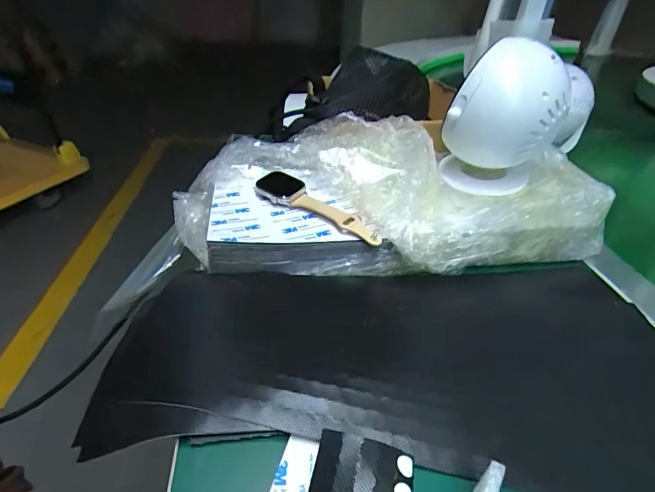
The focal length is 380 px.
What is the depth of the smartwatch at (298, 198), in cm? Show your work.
Opposite edges: (255, 183), (381, 237)
Actual span: about 11.9 cm
Span in the image = sqrt((381 - 255)^2 + (237 - 183)^2) = 137 px
Depth = focal length * actual span / span in the image = 380 * 11.9 / 137 = 33.0 cm
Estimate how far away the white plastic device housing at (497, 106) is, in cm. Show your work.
Opposite edges: (547, 45), (461, 191)
Actual span: about 15.1 cm
Span in the image = sqrt((547 - 461)^2 + (191 - 45)^2) = 169 px
Depth = focal length * actual span / span in the image = 380 * 15.1 / 169 = 34.0 cm
